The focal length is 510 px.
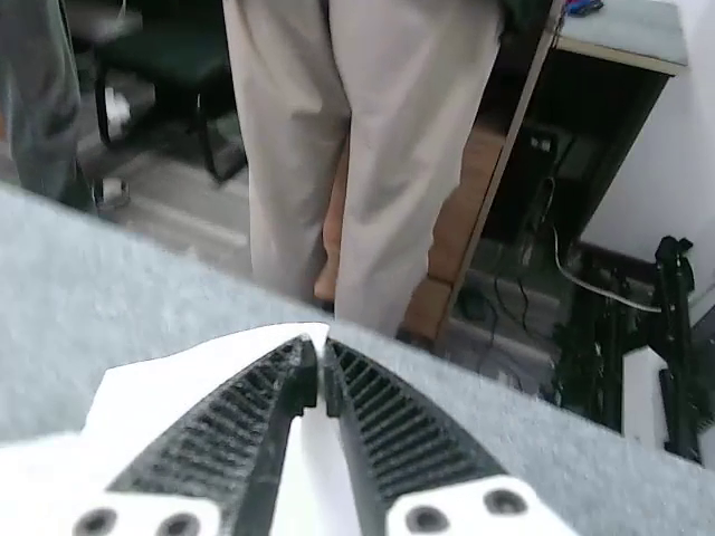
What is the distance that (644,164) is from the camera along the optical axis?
1.185 meters

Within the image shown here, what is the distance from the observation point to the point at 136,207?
4.559 ft

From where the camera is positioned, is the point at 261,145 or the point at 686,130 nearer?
the point at 261,145

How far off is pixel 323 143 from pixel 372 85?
0.417ft

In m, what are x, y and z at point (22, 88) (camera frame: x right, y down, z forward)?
(-0.648, -0.342, 1.003)

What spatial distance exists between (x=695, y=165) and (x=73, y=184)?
1440 millimetres

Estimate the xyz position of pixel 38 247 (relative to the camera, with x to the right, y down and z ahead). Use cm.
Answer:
(-27.5, -1.2, 44.8)

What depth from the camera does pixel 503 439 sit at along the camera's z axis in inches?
14.04

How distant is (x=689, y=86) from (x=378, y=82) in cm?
87.8

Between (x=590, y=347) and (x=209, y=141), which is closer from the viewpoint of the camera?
(x=590, y=347)

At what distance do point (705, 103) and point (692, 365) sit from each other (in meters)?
0.550

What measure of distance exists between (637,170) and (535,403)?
3.384ft

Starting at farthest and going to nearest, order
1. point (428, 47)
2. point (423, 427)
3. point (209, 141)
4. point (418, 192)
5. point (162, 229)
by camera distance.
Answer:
point (209, 141)
point (162, 229)
point (418, 192)
point (428, 47)
point (423, 427)

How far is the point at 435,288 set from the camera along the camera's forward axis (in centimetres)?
112.9

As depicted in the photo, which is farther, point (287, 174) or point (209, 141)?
point (209, 141)

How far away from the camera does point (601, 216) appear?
4.292 feet

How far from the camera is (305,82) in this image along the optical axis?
1.875ft

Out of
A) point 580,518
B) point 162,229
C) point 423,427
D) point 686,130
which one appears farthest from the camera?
point 162,229

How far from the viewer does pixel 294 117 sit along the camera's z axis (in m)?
0.600

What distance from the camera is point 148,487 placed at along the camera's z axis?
8.1 centimetres

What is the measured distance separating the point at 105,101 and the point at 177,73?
14.21 inches

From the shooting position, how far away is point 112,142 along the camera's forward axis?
159.4 centimetres

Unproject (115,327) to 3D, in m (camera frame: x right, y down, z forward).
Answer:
(-0.182, 0.052, 0.395)
